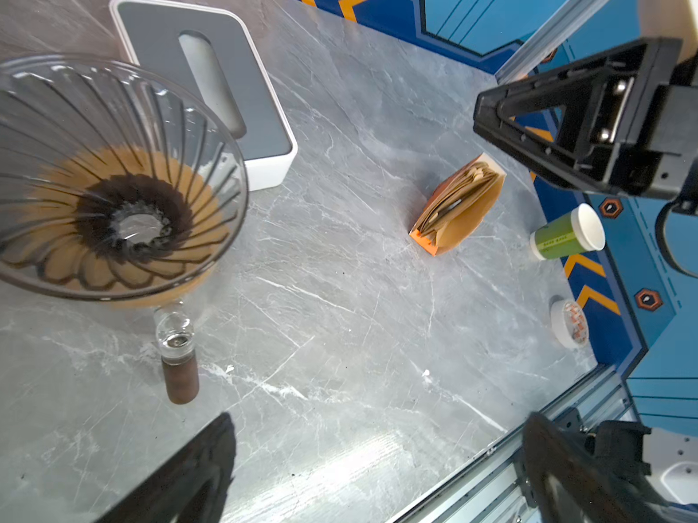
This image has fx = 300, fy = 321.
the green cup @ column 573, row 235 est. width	2.9 in
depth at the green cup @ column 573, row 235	22.1 in
